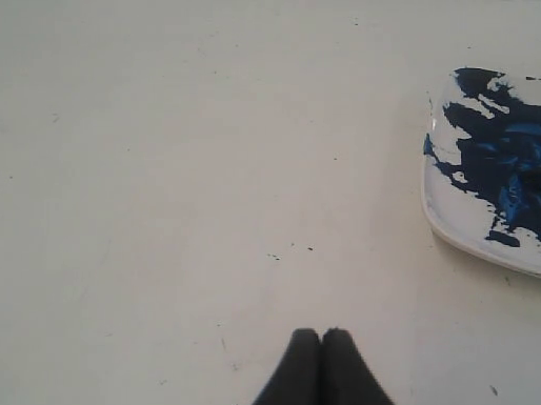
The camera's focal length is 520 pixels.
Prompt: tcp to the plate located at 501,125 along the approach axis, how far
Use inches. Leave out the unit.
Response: 12.5

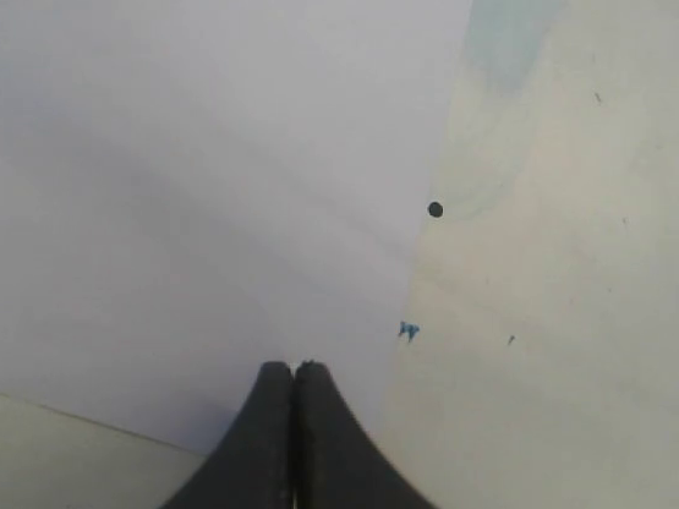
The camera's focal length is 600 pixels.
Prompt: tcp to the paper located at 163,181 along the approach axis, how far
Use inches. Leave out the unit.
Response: 1.0

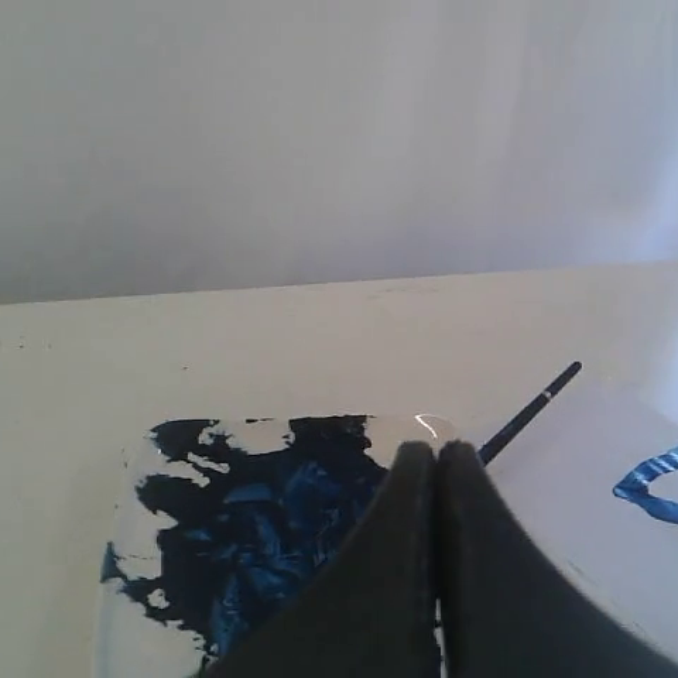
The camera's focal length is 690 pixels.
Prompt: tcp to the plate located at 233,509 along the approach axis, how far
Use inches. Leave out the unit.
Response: 10.4

